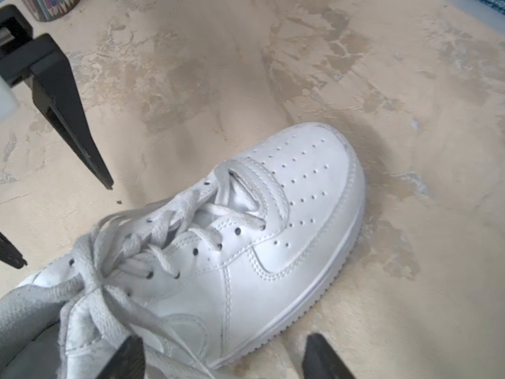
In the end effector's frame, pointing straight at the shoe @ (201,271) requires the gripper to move down.
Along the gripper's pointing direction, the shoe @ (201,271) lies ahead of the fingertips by 64 mm.
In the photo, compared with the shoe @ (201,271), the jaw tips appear lower.
